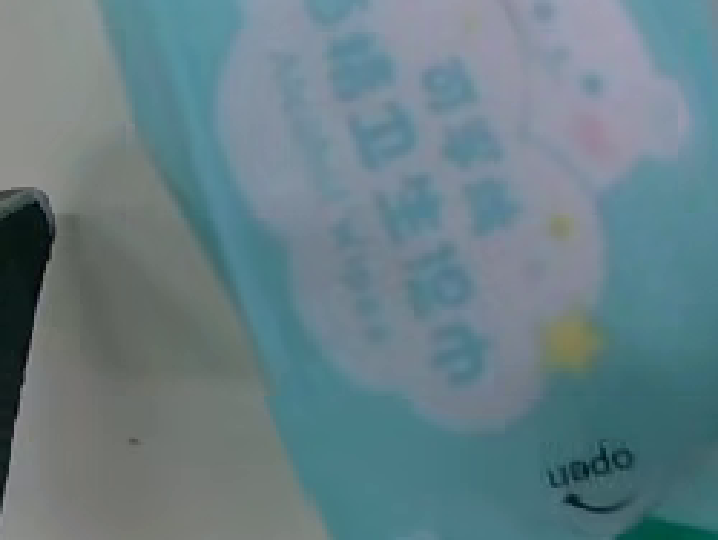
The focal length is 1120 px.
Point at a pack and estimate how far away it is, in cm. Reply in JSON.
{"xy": [440, 254], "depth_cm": 8.1}
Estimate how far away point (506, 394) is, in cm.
8.4
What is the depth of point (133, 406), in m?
0.101
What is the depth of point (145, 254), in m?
0.103
